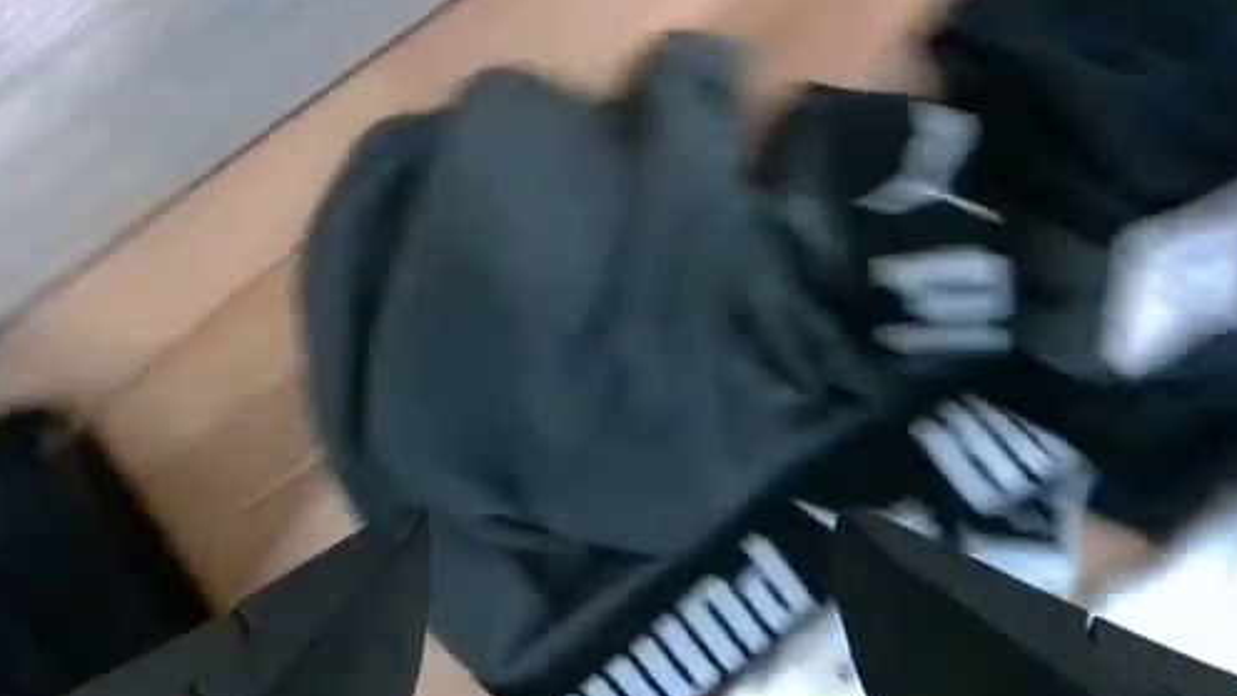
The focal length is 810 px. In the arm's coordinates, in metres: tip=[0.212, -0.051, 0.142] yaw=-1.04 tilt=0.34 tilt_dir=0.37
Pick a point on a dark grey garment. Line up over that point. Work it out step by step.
Dark grey garment: at (574, 330)
Where the gripper would land: (574, 478)
Error right in the picture ≈ 0.000 m
Error up in the picture ≈ 0.037 m
Picture right, in the arm's axes = (cos(yaw), sin(yaw)) = (cos(-1.04), sin(-1.04)) = (0.506, -0.862)
Picture up, in the arm's axes = (-sin(yaw), cos(yaw)) = (0.862, 0.506)
Move = error right * picture right + error up * picture up = 0.000 * (0.506, -0.862) + 0.037 * (0.862, 0.506) = (0.032, 0.019) m
Target = tip + move = (0.212, -0.051) + (0.032, 0.019) = (0.244, -0.032) m
Distance to move = sqrt(0.032^2 + 0.019^2) = 0.037 m
Already lined up (within 0.02 m)? 0.037 >= 0.02, so no
